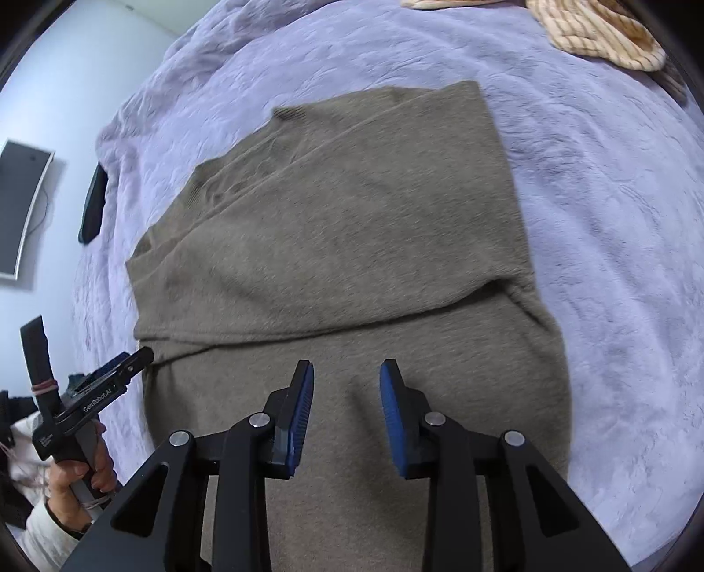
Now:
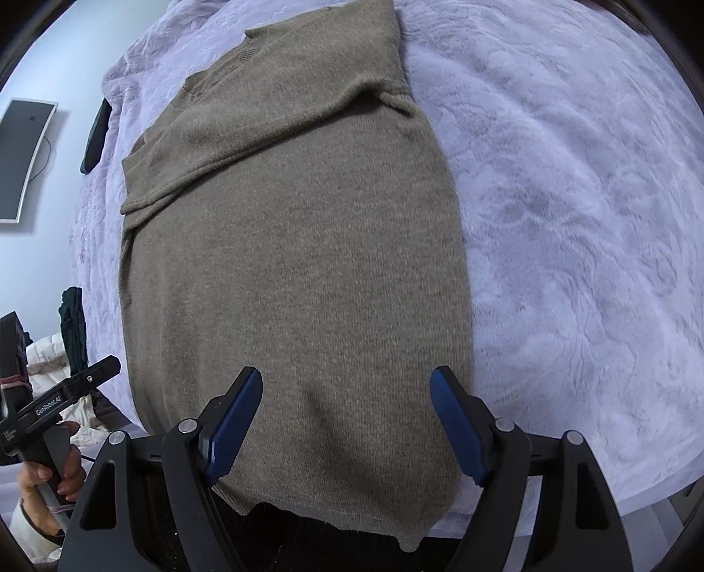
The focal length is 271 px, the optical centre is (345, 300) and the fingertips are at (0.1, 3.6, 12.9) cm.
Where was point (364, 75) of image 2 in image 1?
[488, 252]
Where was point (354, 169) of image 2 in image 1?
[481, 397]
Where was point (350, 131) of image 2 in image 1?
[471, 338]
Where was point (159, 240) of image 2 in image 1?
[196, 392]
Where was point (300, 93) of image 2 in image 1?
[392, 256]
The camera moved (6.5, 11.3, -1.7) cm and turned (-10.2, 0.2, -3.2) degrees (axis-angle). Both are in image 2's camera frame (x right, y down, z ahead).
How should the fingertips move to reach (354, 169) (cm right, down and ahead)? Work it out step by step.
In image 1: (481, 397)
Lens distortion: too large to triangulate
Estimated depth: about 15.1 cm
Right of the camera: about 0.6 cm
Down from the camera: about -8.0 cm
Offset = (right, down, depth) - fingertips = (0.6, -8.0, 15.1) - (0.1, 3.6, 12.9) = (0.5, -11.6, 2.2) cm
Is that point where the fingertips would close? no
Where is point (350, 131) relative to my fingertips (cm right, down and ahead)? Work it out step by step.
In image 1: (471, 338)
Lens distortion: too large to triangulate
Estimated depth: about 15.3 cm
Right of the camera: about 0.4 cm
Down from the camera: about -11.1 cm
Offset = (right, down, depth) - fingertips = (0.4, -11.1, 15.3) - (0.1, 3.6, 12.9) = (0.3, -14.7, 2.4) cm
Is that point where the fingertips would close? no
